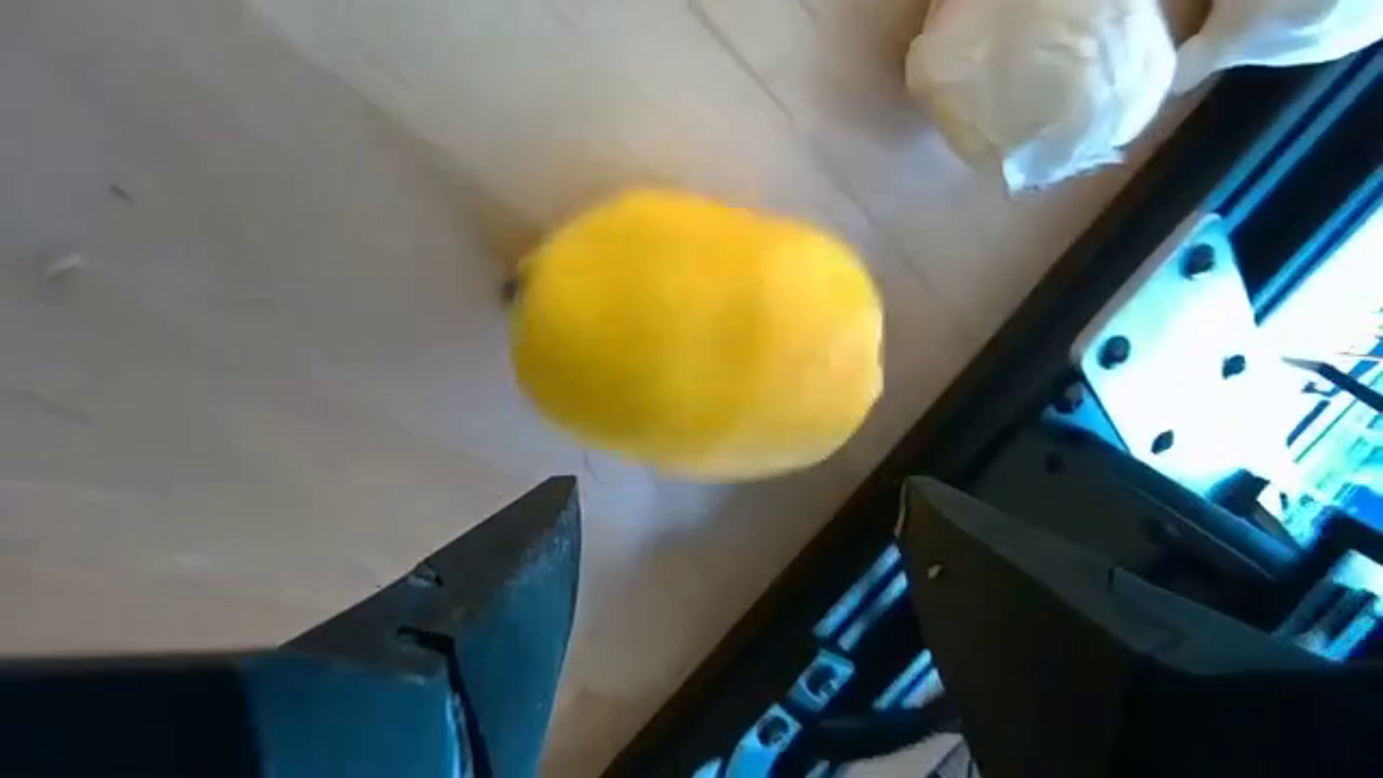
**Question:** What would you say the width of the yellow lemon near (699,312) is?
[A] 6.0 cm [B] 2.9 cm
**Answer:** A

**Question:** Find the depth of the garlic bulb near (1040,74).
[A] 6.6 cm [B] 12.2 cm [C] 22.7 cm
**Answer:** B

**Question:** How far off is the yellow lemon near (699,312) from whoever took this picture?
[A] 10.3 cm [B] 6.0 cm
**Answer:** A

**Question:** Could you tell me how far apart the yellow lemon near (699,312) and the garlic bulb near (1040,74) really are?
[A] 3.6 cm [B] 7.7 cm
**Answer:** B

